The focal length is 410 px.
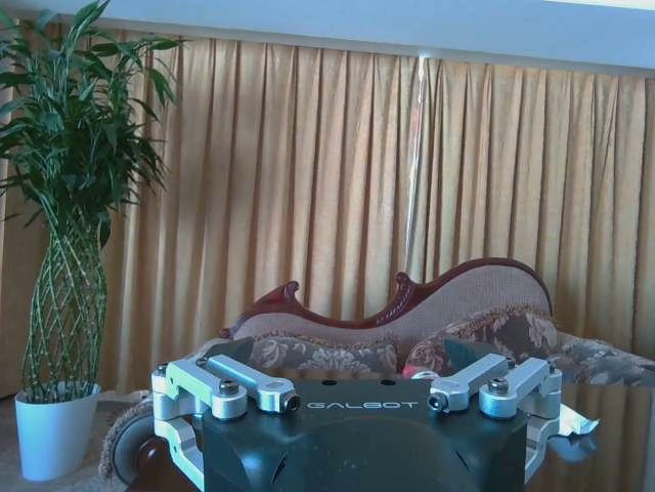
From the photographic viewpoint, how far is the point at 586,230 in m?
2.708

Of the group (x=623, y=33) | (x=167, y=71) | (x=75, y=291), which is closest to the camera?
(x=75, y=291)

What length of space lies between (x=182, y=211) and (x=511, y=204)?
2.159 m

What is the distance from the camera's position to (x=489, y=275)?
2.078 m

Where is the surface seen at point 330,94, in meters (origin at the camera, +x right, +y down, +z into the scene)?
(0.007, -1.006, 2.591)

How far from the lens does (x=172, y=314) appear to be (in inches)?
100.34

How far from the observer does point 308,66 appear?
2582mm

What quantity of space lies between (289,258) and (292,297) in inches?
22.61

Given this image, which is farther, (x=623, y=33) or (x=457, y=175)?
(x=457, y=175)

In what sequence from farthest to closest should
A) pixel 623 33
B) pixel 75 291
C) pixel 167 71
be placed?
pixel 167 71, pixel 623 33, pixel 75 291

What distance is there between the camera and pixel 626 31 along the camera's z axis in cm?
205.6

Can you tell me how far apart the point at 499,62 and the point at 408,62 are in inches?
24.38

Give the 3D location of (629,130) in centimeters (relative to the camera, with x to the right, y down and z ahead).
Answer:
(206.8, -82.7, 274.4)

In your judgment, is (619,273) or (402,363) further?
(619,273)

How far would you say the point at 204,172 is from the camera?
2554 millimetres

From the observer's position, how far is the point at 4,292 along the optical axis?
244.9 centimetres

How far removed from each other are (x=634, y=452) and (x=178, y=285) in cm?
242.0

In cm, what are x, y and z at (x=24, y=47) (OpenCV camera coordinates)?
(-125.5, -83.7, 164.8)

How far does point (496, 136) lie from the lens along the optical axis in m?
2.696

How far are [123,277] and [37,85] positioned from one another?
118.6 centimetres

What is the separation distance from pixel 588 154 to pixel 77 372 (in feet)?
10.835

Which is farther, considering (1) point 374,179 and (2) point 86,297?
(1) point 374,179

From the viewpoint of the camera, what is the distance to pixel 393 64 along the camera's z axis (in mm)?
2607
